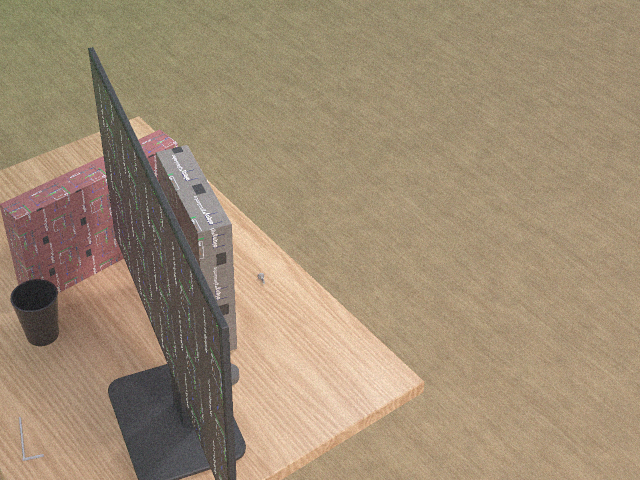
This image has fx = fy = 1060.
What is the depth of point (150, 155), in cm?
184.1
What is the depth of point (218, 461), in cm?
135.3
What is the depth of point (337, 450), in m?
2.64
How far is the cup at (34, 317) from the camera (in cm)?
176.7
